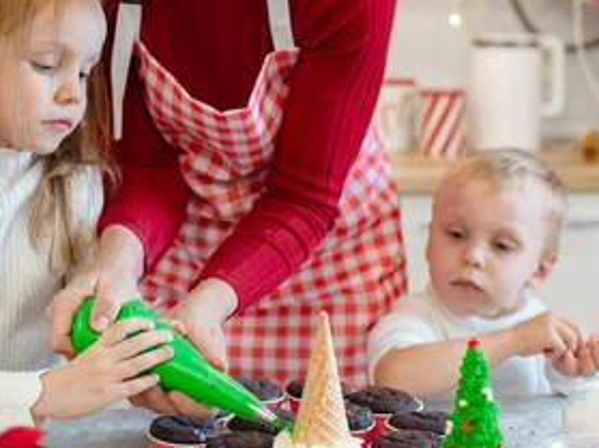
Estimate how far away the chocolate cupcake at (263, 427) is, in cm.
118.7
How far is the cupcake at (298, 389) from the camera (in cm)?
127.9
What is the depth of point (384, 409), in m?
1.262
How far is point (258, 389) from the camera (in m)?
1.275
